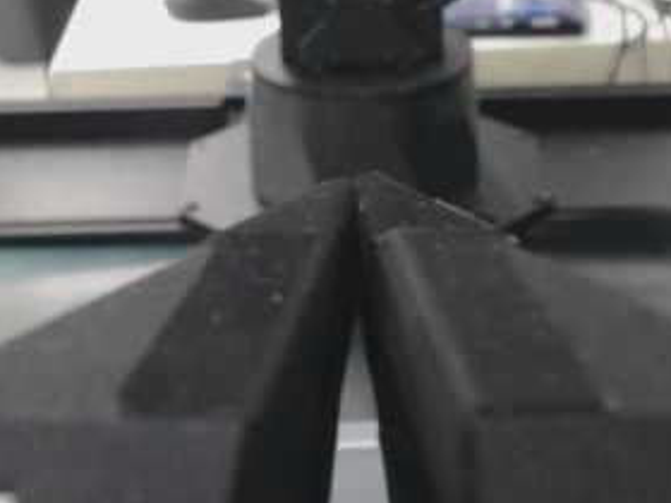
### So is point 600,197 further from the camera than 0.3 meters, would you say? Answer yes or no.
yes

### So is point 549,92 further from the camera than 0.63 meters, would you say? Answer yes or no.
yes

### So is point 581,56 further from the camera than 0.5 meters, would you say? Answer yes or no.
yes

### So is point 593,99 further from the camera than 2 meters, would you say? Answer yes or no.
no

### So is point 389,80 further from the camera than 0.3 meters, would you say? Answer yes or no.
yes

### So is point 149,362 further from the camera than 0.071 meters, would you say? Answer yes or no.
yes

